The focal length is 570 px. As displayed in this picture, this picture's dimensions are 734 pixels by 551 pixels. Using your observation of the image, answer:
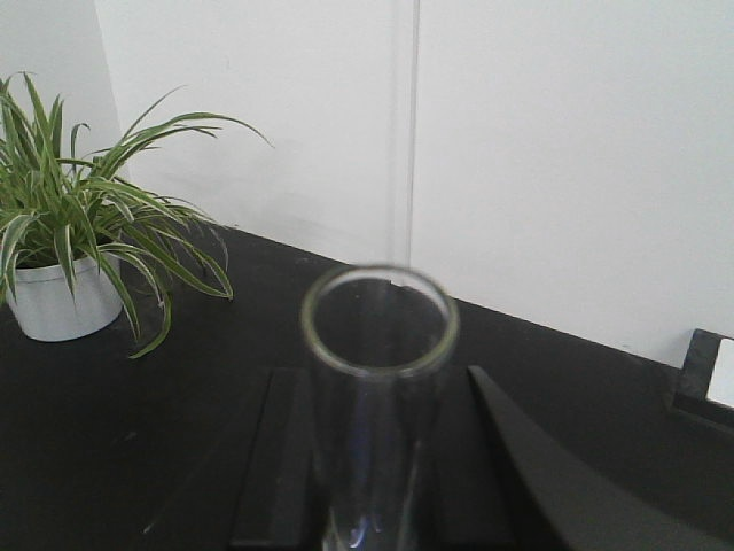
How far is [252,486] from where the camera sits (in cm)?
8.2

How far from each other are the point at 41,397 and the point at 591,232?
2.416 ft

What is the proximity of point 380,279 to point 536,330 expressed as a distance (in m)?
0.790

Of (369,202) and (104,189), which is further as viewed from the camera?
(369,202)

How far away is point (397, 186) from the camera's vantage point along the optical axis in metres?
0.901

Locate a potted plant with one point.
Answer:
[63,293]

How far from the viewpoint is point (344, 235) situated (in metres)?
1.007

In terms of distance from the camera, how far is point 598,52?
67.4 cm

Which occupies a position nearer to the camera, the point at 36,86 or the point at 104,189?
the point at 104,189

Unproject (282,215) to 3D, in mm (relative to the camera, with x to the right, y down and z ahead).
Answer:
(-158, -81, 1073)

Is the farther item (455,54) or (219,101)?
(219,101)

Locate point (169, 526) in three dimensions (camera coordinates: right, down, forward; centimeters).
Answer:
(-2.6, 3.5, 7.4)

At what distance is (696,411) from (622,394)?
8.2 cm

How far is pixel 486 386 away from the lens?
10.6 cm

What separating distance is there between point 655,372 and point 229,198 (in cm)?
80.5

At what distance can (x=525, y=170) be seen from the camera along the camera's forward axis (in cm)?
77.8

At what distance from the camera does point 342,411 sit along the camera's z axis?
8.4 cm

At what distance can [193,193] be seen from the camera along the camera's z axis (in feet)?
3.924
